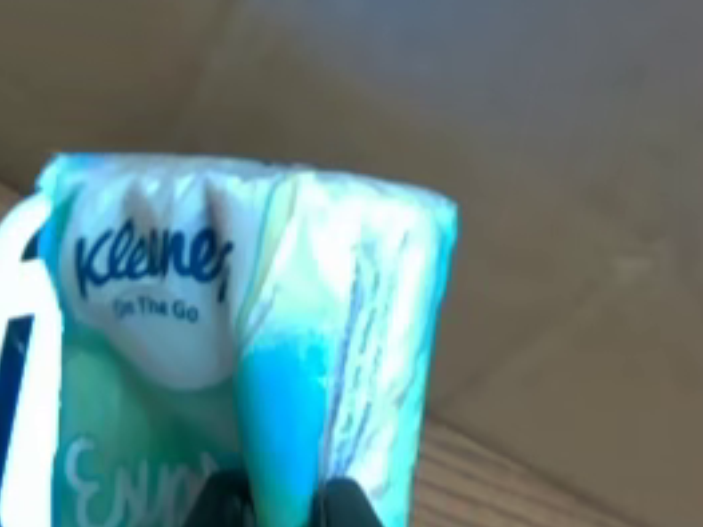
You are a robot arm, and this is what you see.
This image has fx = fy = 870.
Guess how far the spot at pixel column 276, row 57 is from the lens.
The camera is 9.8 inches from the spot at pixel column 276, row 57.
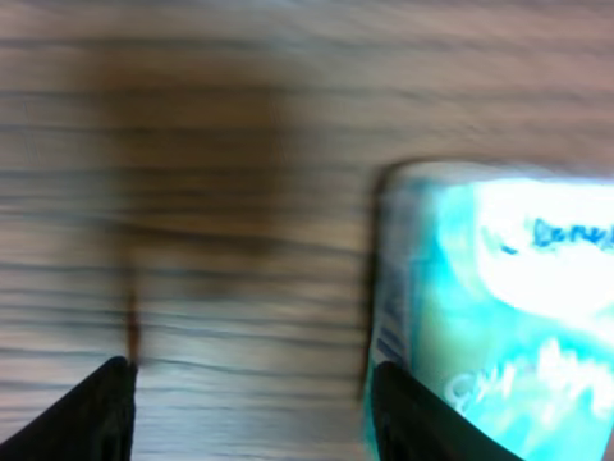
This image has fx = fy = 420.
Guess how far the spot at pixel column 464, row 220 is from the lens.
The camera is 3.7 inches from the spot at pixel column 464, row 220.
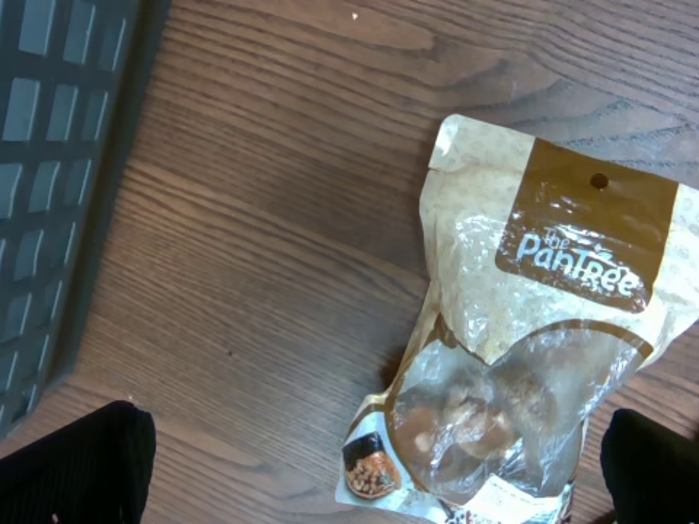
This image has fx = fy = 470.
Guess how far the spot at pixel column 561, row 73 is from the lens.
The camera is 9.2 inches from the spot at pixel column 561, row 73.
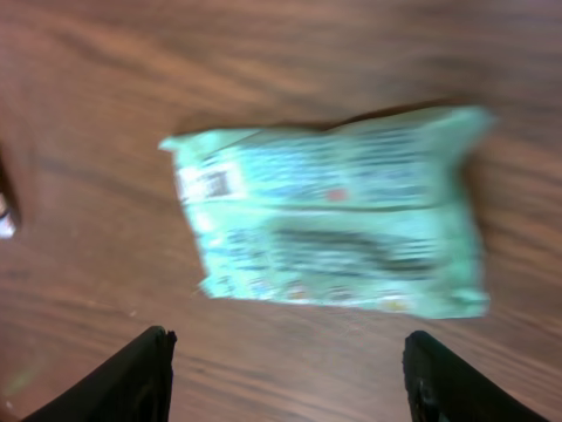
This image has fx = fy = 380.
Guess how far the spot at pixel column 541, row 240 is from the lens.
The camera is 5.4 inches from the spot at pixel column 541, row 240.
